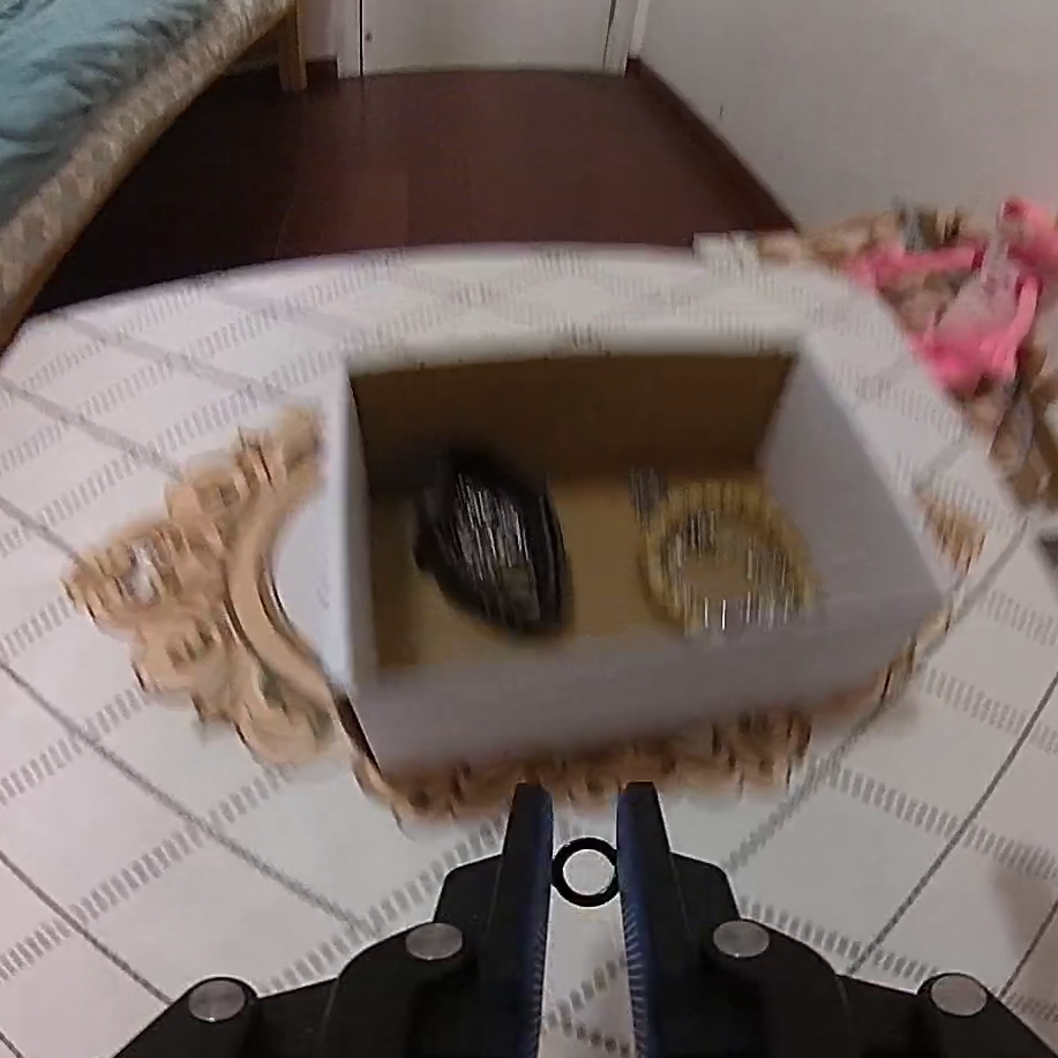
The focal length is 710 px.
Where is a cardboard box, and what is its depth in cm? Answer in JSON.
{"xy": [441, 690], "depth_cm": 17.0}
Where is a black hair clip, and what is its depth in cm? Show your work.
Pixel: (492, 545)
Endpoints: (417, 539), (563, 544)
Apparent span = √((563 - 417)² + (544 - 539)²) = 146 px
Real span ≈ 5.3 cm
Depth = focal length · real span / apparent span = 710 · 5.3 / 146 = 25.8 cm
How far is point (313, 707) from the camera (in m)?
0.230
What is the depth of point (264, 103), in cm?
153.8
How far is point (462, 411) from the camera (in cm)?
24.6
